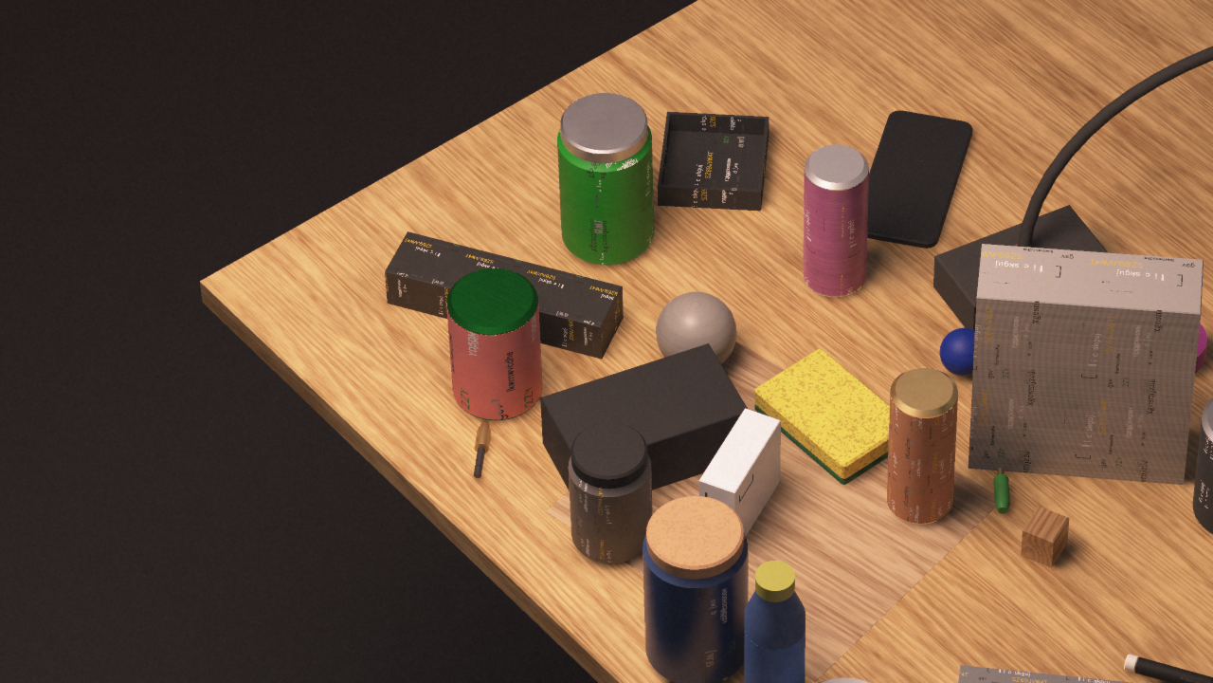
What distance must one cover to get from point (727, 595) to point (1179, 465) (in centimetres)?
42.2

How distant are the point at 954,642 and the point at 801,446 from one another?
0.765 feet

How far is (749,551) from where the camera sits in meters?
3.587

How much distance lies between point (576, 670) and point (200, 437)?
52.0 cm

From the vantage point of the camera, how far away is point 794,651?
11.203ft

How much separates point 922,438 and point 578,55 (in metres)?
1.767

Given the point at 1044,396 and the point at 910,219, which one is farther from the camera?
the point at 910,219

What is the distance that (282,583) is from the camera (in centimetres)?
468.0

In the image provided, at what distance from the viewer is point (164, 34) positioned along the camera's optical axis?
17.265ft

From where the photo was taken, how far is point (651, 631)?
3.470 meters

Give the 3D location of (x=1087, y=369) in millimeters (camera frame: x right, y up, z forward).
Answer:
(377, -22, 3541)

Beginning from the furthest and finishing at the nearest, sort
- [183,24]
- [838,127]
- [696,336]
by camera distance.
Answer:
[183,24] > [838,127] > [696,336]

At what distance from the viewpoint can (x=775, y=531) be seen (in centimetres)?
360.1

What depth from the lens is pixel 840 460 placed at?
361.9 centimetres

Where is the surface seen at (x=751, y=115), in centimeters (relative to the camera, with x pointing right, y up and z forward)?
(12.6, 19.7, 393.2)

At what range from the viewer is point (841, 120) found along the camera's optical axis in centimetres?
392.4

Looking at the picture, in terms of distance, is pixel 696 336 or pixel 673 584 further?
pixel 696 336

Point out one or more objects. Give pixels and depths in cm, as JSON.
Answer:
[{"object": "tray", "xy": [714, 161], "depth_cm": 388.9}, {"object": "ball", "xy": [696, 325], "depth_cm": 367.5}]
